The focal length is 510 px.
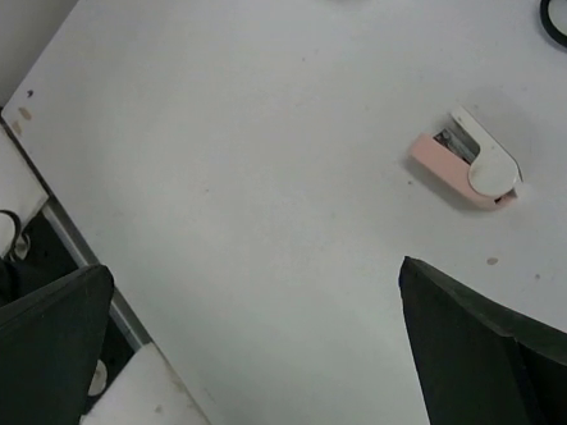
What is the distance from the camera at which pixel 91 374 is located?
133 mm

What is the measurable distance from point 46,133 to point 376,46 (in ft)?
1.20

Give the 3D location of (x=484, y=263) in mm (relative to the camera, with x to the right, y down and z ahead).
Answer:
(116, 29, 295)

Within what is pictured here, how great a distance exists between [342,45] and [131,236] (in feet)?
0.78

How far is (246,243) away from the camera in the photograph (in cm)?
37.8

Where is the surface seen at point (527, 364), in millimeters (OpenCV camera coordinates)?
(37, 23, 77)

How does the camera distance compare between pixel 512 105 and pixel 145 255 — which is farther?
pixel 145 255

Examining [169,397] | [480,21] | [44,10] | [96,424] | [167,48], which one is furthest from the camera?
[44,10]

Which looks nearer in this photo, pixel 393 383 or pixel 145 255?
pixel 393 383

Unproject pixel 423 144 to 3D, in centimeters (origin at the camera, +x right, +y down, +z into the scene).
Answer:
(8.5, -4.2, 30.9)

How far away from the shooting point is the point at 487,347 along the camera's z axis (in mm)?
91

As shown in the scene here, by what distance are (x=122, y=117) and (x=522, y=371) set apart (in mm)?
464

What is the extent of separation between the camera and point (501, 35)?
0.33 metres

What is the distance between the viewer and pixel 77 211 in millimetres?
479

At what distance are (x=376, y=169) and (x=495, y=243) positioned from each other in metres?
0.09

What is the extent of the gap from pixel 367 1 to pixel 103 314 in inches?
12.82

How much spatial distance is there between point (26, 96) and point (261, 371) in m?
0.44

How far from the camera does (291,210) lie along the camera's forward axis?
367 mm

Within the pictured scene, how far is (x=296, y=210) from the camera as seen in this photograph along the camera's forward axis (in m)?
0.36

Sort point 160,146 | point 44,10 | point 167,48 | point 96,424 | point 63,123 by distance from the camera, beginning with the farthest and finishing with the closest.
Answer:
point 44,10 > point 63,123 > point 167,48 > point 160,146 > point 96,424

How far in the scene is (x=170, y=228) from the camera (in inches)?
16.44

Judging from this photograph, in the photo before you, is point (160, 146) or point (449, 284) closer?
point (449, 284)

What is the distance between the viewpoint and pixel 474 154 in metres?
0.30
